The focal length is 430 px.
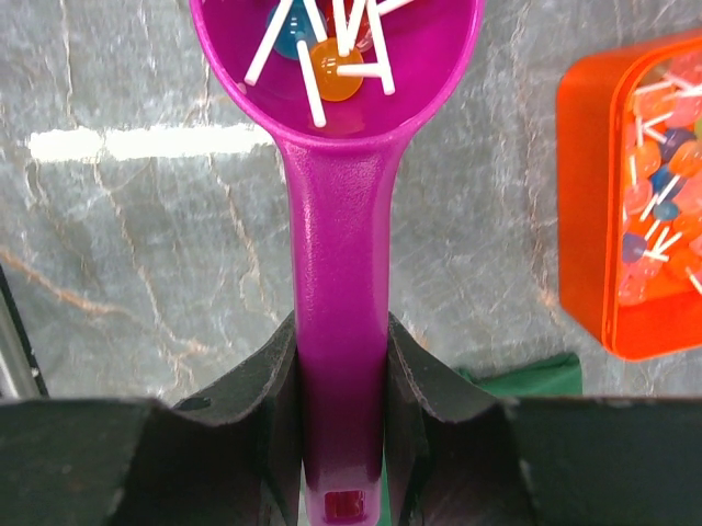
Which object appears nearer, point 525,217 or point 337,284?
point 337,284

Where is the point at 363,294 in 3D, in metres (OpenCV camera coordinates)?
(0.003, 0.007, 0.101)

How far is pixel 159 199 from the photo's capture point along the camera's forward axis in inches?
10.25

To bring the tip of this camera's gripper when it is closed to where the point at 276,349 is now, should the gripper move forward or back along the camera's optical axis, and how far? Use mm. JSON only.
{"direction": "back", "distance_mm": 40}

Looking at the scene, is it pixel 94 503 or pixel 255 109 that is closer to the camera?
pixel 94 503

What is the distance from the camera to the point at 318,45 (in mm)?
101

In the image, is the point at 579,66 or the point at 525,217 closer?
the point at 579,66

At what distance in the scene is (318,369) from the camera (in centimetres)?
10.7

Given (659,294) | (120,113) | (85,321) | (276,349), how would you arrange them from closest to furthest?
(276,349) < (120,113) < (85,321) < (659,294)

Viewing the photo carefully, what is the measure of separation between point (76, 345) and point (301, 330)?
0.263 m

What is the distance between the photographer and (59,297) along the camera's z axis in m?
0.280

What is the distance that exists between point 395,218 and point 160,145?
14.9 cm

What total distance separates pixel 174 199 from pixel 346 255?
0.198 meters

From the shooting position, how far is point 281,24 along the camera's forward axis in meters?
0.100

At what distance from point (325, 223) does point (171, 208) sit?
20.0cm

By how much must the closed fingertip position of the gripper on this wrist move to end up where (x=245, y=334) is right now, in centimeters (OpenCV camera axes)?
(-7.2, 2.9, 15.6)

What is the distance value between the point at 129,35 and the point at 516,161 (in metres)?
0.234

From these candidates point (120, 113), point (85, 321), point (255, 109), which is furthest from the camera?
point (85, 321)

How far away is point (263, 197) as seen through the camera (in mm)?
266

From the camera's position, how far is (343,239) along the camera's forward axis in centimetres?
9.7

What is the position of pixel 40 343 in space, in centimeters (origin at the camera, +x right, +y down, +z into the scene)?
(-21.3, 5.5, 29.2)

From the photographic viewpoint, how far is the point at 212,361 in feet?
1.021

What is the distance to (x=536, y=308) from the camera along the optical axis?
31.9cm

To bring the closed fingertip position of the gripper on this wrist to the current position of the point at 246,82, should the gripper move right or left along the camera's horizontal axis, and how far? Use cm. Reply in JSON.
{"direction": "left", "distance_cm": 2.0}

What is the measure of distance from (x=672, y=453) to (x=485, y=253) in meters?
0.274

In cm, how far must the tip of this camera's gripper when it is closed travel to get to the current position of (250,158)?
14.7

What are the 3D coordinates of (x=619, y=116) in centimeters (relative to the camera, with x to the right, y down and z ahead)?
(13.4, -7.3, 21.1)
